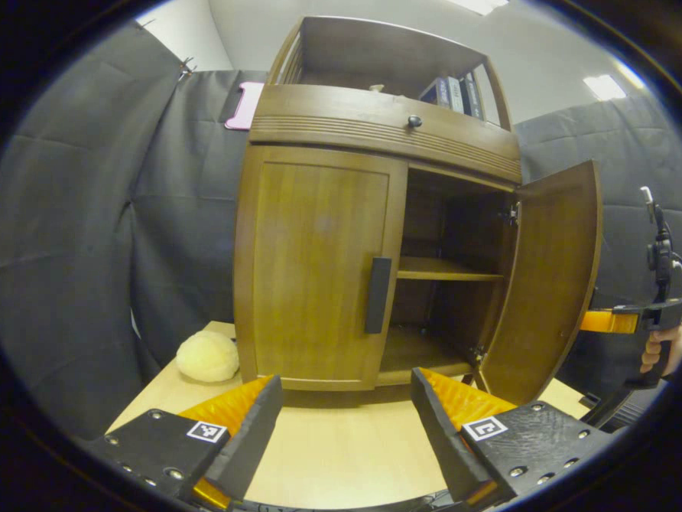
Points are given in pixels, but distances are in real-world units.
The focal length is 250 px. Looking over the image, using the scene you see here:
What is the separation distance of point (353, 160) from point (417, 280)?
628 millimetres

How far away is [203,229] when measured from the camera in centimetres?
94.0

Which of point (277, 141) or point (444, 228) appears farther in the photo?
point (444, 228)

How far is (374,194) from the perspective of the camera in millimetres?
439

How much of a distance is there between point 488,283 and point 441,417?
0.588 metres

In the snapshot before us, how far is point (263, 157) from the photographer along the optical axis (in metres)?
0.400

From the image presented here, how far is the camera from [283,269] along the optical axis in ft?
1.417

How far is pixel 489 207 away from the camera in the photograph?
0.577 meters

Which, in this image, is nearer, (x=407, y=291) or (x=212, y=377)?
(x=212, y=377)

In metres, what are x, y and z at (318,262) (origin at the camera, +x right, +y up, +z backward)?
(-0.041, -0.014, -0.441)

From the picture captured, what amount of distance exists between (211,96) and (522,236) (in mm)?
1455

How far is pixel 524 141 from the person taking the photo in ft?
3.189

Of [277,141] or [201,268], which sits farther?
[201,268]

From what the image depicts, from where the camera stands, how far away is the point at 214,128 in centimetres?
90.2

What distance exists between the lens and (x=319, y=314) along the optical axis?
45.5cm

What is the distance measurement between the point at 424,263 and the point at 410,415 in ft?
1.538

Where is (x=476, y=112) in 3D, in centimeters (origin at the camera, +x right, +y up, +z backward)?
(42.9, 51.3, -55.7)
